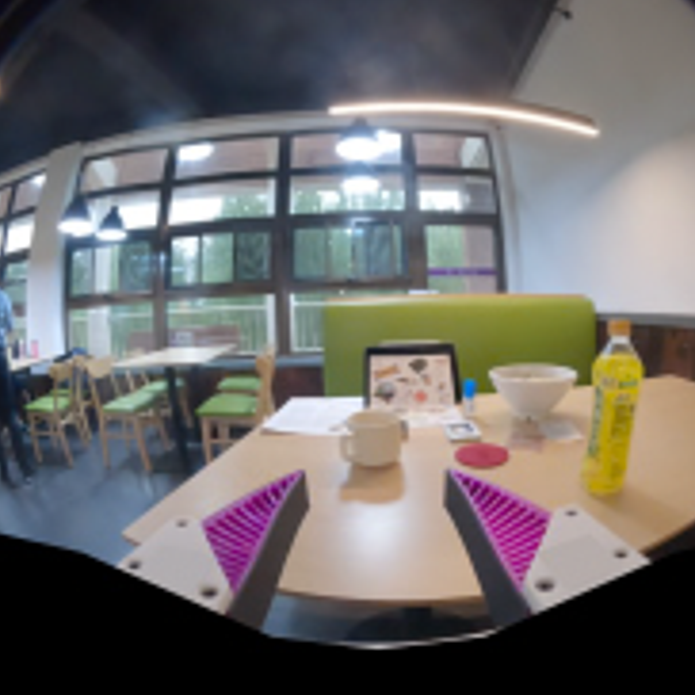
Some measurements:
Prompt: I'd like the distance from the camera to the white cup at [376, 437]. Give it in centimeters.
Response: 47.9 cm

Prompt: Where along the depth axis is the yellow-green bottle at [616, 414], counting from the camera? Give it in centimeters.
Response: 28.8 cm

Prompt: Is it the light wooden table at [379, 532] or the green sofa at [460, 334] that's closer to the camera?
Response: the light wooden table

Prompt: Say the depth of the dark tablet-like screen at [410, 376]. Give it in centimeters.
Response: 86.6 cm

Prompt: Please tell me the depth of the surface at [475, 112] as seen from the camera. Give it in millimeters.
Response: 1033 mm

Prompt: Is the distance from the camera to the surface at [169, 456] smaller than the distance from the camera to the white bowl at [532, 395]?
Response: nope

